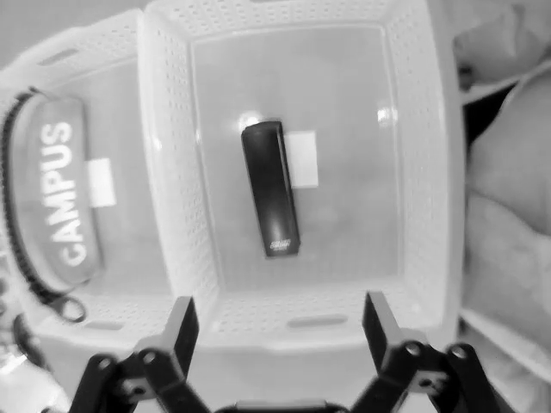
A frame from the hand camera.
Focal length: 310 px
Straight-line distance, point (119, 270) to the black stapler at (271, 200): 20.0 cm.
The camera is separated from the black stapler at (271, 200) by 24.5 cm.
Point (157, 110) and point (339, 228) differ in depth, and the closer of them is point (157, 110).
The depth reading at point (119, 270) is 31.6 cm.
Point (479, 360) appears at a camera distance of 7.9 cm.
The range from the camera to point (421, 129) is 22.4 cm.
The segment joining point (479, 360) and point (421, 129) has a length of 19.1 cm.
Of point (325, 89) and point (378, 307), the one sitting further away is point (325, 89).
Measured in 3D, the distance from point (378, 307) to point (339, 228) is 17.5 cm.
